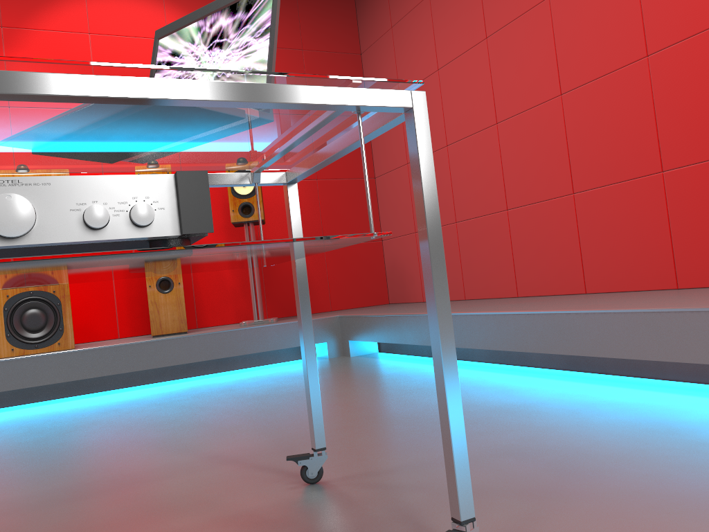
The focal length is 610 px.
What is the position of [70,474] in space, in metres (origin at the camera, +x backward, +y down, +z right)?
(-1.63, 0.55, -0.75)

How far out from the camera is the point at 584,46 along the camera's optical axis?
2.92 m

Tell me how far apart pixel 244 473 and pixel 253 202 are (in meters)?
2.55

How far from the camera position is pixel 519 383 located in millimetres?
2216

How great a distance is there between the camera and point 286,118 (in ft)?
3.16

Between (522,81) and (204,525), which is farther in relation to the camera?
(522,81)

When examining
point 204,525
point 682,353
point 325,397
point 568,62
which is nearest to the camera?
point 204,525

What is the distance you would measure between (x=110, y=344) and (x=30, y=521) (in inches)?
84.5

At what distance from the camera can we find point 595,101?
2.89 m

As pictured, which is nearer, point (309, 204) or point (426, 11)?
point (426, 11)

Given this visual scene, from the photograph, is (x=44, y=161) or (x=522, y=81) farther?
(x=522, y=81)

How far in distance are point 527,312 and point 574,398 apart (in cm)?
46

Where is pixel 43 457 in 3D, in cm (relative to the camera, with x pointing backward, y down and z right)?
(-188, 58, -95)

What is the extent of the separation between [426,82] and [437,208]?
3463mm

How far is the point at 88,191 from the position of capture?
2.32 feet

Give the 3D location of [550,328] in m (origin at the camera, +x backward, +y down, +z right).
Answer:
(-2.16, 0.22, 0.69)

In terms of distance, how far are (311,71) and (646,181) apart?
9.22ft

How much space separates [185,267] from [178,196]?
33cm

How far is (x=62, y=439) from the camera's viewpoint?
212 cm

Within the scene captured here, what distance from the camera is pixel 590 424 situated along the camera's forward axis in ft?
5.10

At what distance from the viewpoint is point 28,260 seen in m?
0.64

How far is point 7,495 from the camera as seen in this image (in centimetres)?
150

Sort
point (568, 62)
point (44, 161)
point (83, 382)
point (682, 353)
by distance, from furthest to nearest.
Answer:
point (83, 382) → point (568, 62) → point (682, 353) → point (44, 161)
